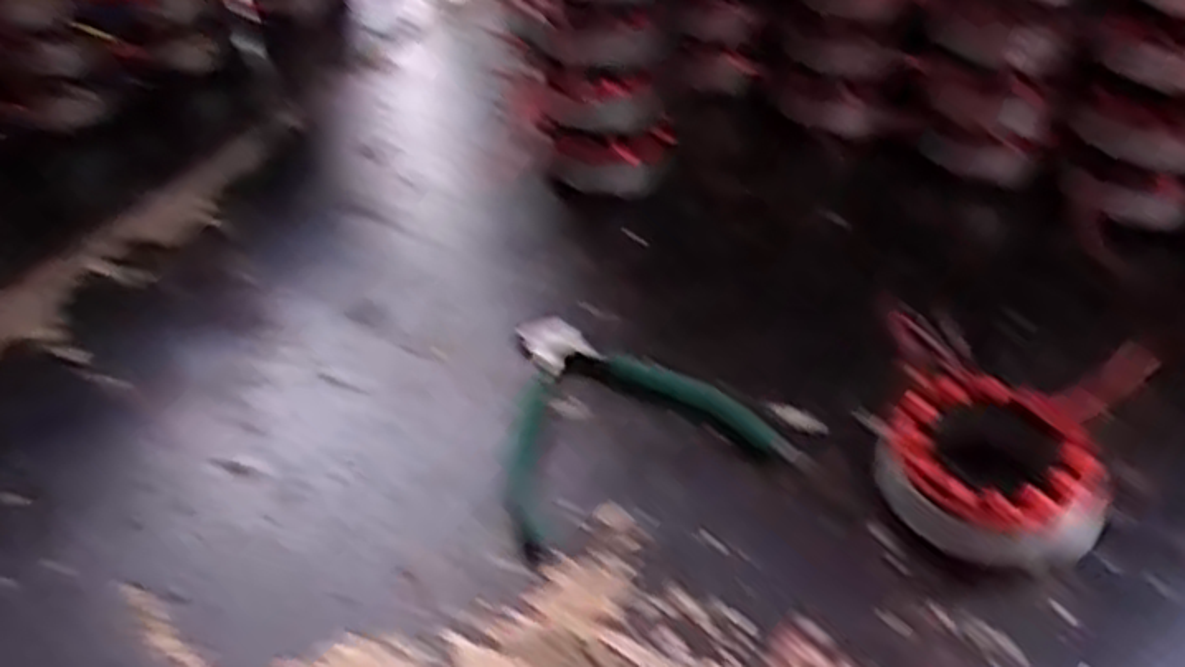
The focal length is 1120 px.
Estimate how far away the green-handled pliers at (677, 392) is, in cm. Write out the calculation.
Opposite edges: (509, 457), (803, 457)
Actual span across the line of sight ≈ 14.5 cm
Span in pixels = 803 − 509 = 294 px
Depth = focal length × actual span / span in pixels = 1120 × 14.5 / 294 = 55.2 cm
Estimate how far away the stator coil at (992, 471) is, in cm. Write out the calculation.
Opposite edges: (873, 471), (1107, 471)
Actual span across the line of sight ≈ 10.4 cm
Span in pixels = 1107 − 873 = 234 px
Depth = focal length × actual span / span in pixels = 1120 × 10.4 / 234 = 49.8 cm
